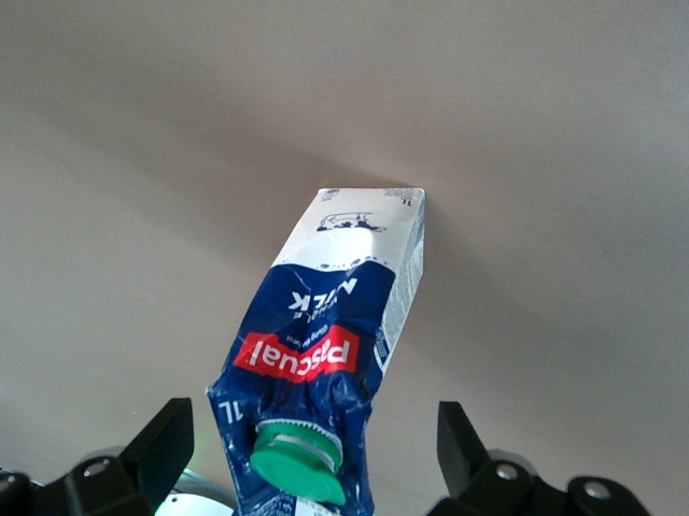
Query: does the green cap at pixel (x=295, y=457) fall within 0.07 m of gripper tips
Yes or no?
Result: yes
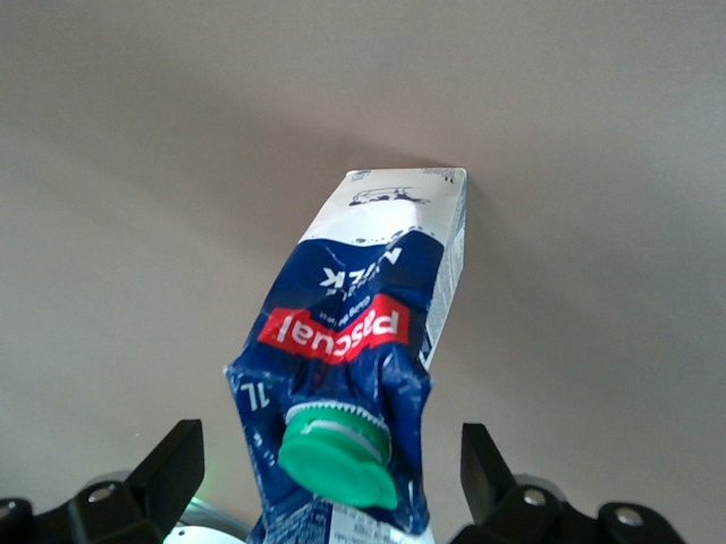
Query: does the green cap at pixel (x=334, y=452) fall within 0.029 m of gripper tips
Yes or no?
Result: no
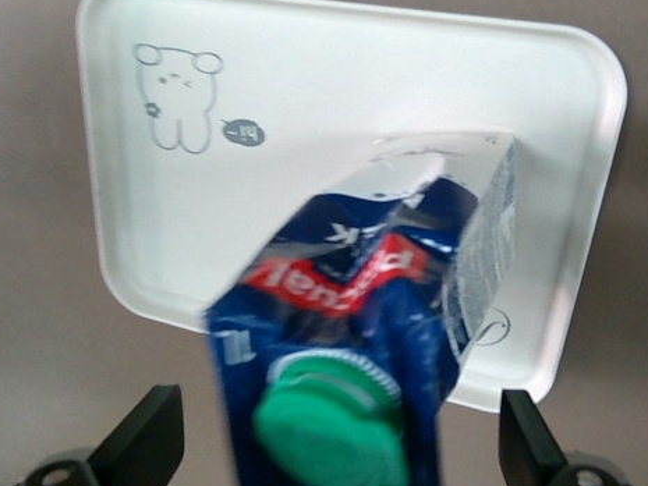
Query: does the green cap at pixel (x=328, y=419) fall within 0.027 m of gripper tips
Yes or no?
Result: no
